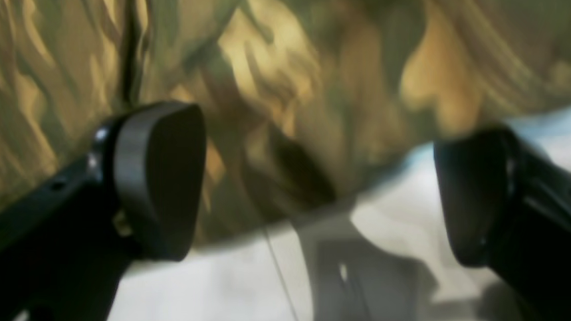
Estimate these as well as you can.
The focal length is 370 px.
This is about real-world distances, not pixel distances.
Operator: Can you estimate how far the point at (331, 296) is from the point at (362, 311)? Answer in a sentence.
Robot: I get 1.3 centimeters.
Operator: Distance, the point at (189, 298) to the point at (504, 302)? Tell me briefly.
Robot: Close to 15.3 centimeters.
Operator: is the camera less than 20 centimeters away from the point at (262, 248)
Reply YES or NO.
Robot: YES
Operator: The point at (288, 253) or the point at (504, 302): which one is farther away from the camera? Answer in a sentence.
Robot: The point at (288, 253) sits farther back.
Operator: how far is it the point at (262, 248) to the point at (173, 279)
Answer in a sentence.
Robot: It comes to 7.3 centimeters.
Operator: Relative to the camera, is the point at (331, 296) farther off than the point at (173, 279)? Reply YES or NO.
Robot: NO
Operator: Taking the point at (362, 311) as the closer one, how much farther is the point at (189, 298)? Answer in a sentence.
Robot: That's about 6.5 centimeters.
